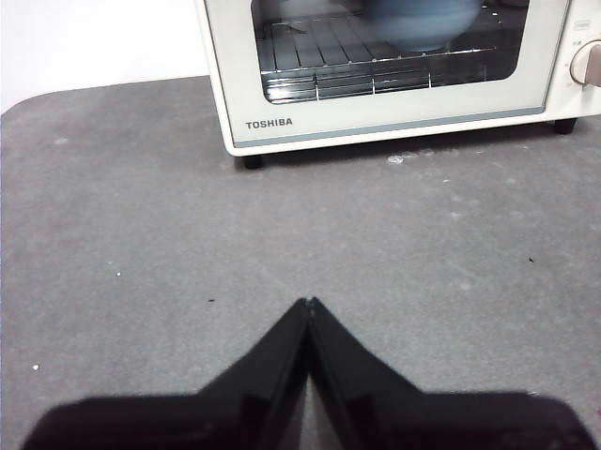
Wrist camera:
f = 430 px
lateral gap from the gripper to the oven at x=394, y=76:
right: 76 millimetres
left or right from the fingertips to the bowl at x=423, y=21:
right
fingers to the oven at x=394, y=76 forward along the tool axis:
296 millimetres
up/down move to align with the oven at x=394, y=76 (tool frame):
up: 63 millimetres
